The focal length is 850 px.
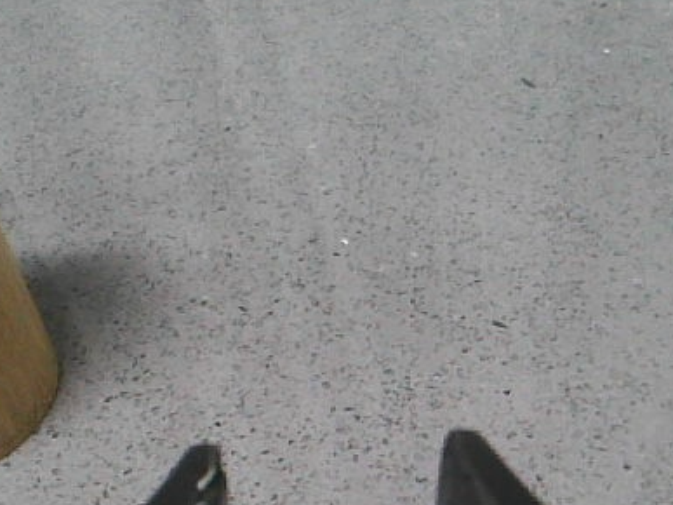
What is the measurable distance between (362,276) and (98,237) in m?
0.124

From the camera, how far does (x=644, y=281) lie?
353 mm

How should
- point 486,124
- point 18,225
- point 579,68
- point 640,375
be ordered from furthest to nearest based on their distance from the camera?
point 579,68 → point 486,124 → point 18,225 → point 640,375

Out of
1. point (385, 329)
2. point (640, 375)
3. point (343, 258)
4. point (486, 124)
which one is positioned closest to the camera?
point (640, 375)

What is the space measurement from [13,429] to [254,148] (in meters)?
0.189

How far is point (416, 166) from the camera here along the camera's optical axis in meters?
0.416

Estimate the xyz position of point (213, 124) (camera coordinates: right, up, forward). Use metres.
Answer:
(-0.065, 0.067, 0.452)

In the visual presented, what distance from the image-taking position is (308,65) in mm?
488

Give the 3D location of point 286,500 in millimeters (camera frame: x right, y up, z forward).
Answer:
(-17, -84, 289)

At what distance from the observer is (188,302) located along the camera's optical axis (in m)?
0.360

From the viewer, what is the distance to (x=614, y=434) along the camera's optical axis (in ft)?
0.988

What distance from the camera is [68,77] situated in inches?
19.47

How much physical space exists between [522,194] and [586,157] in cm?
4.2

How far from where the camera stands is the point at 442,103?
454mm

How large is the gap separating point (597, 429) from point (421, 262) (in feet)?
0.340

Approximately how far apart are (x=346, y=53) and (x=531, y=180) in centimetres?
14.9

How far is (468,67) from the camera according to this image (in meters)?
0.477

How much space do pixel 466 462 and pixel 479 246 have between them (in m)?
0.277

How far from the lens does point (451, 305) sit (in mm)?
349

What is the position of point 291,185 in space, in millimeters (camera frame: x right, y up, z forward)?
(-22, 32, 412)

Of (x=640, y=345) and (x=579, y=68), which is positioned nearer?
(x=640, y=345)

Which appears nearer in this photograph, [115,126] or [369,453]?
[369,453]
